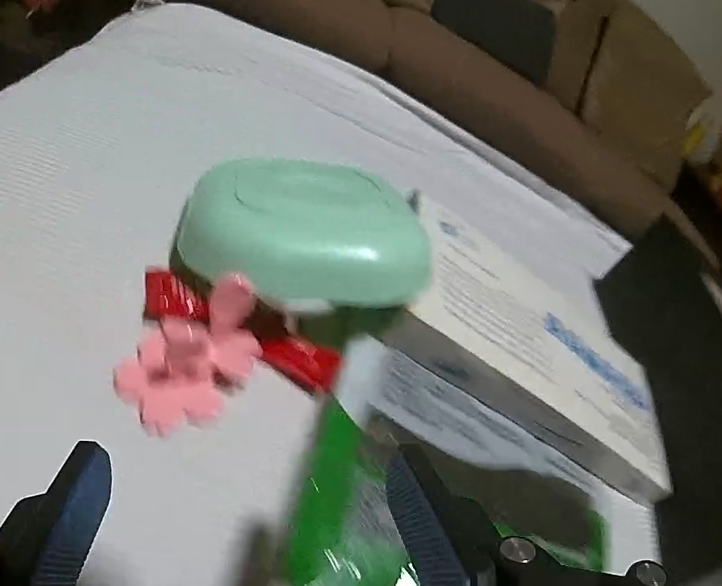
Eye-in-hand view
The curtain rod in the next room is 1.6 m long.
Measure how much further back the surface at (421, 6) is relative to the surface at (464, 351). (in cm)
96.0cm

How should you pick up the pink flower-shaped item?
Grip it gently by one of its raised parts so that the petals don't get bent or snapped.

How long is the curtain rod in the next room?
The curtain rod in the next room is 1.6 m long.

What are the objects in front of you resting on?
A white cloth-like surface

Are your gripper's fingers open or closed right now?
Open

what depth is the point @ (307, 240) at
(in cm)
21.7cm

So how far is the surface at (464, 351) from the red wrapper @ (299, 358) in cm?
8.8cm

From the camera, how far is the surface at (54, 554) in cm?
6.6cm

